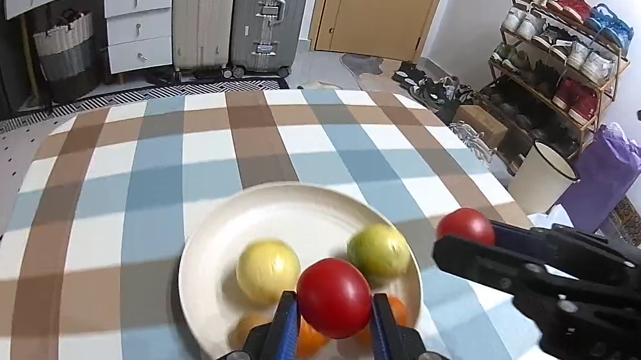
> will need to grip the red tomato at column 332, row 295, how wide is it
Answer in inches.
Roughly 1.3 inches
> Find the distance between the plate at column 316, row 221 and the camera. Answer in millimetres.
Roughly 300 millimetres
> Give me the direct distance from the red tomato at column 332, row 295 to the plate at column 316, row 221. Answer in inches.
Roughly 7.5 inches
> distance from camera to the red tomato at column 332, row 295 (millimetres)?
Roughly 112 millimetres
